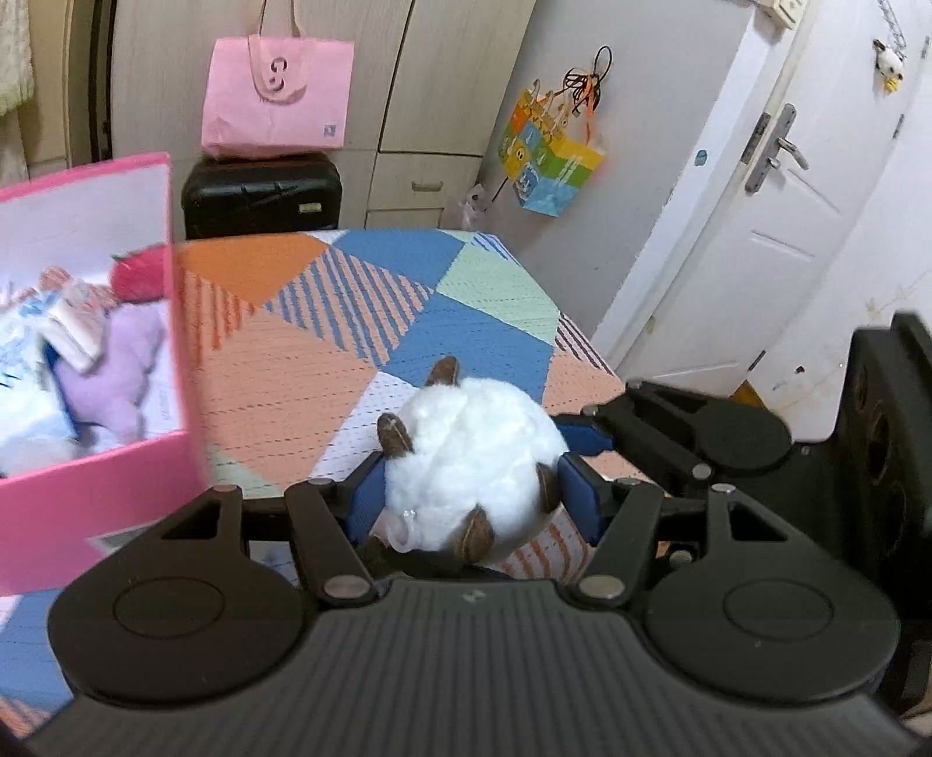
1. What distance is the colourful gift bag at pixel column 548, row 164 from the camera at? Round it.
84 centimeters
2. Grasp planning: width of the round white plush toy at pixel column 470, row 450? Round it.
6 centimeters
3. Can you tell me whether the round white plush toy at pixel column 470, row 450 or the pink tote bag at pixel column 276, row 93 is closer to the camera?
The round white plush toy
